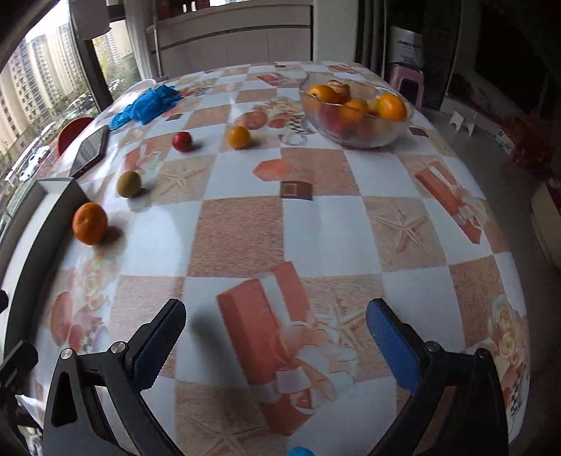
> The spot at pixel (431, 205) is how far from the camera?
0.155 metres
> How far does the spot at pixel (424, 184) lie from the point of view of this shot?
0.169 metres
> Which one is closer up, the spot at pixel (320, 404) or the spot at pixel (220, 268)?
the spot at pixel (320, 404)
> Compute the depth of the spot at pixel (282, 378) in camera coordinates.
0.099 metres
